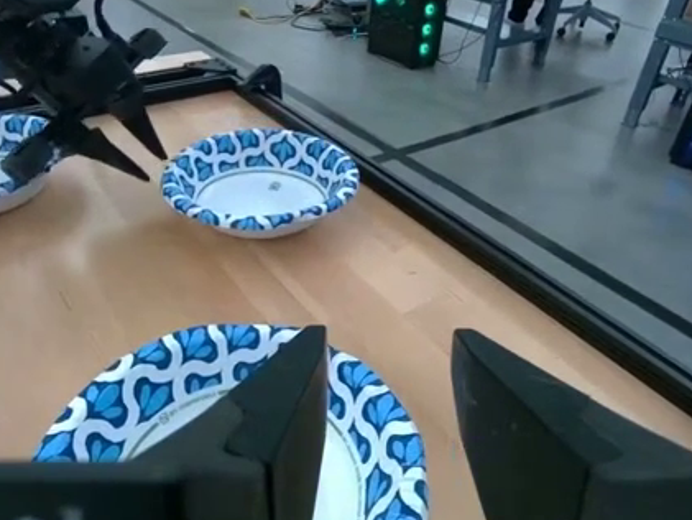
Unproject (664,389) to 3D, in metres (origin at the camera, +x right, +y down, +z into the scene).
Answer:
(0.220, 0.089, 0.367)

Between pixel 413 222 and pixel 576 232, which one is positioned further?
pixel 576 232

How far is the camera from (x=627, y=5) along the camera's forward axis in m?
4.360

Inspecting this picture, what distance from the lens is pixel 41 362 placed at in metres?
0.367

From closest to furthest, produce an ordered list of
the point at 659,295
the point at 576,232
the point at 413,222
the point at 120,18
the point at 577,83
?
the point at 413,222, the point at 659,295, the point at 576,232, the point at 577,83, the point at 120,18

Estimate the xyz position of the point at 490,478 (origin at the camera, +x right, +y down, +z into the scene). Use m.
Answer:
(0.023, 0.035, 0.086)

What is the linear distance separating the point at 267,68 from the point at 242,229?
1.252 feet

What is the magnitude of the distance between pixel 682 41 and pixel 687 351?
168.6 cm

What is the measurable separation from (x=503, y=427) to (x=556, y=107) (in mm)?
3287

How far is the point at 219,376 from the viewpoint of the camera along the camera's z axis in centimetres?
32.7

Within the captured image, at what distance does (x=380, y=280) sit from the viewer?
1.496 feet

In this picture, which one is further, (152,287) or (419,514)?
(152,287)

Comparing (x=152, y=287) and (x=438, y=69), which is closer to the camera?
(x=152, y=287)

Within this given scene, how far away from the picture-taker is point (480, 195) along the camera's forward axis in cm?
223.8

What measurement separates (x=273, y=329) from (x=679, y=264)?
2034 mm

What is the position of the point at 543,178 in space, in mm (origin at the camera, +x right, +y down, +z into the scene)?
(878, -363, 2368)

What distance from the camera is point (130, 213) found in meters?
0.517

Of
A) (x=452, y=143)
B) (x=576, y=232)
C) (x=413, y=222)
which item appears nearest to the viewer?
(x=413, y=222)

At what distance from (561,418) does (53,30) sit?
1.596ft

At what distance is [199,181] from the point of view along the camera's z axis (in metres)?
0.544

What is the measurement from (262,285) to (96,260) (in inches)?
5.84

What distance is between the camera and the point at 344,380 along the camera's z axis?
302 mm

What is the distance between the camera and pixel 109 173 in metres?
0.574
